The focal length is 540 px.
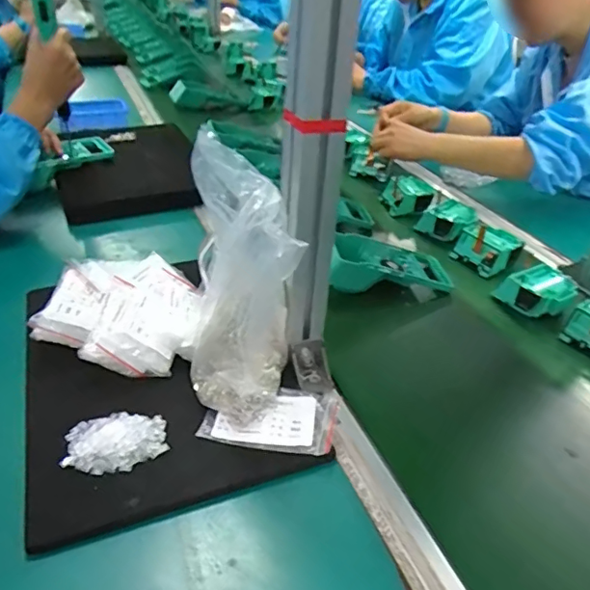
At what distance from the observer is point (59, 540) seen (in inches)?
15.67

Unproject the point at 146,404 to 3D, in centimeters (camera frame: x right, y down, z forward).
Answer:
(-13.8, 10.1, 50.0)

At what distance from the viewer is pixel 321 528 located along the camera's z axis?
413 mm

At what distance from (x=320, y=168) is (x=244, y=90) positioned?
1.184m

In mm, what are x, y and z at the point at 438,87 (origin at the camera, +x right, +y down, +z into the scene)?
(365, -530, 1377)

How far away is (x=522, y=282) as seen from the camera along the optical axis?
0.672 metres

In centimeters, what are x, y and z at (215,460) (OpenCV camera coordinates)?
(-6.7, 13.9, 45.2)

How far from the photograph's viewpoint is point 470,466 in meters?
0.595

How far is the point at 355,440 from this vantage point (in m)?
0.493

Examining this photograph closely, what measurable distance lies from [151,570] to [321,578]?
120 mm

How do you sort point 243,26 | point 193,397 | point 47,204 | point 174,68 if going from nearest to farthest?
point 193,397 → point 47,204 → point 174,68 → point 243,26

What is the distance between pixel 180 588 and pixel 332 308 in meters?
0.352

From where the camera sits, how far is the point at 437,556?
1.345ft

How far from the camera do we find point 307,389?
1.749ft

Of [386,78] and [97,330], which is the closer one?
[97,330]

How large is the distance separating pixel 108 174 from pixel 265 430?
74.2cm

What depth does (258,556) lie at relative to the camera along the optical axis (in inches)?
15.40

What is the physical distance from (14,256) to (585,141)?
2.960 feet

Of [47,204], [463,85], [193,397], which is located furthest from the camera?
[463,85]

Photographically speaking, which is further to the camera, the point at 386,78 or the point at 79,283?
the point at 386,78

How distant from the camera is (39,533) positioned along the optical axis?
15.82 inches

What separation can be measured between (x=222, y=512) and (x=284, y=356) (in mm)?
175
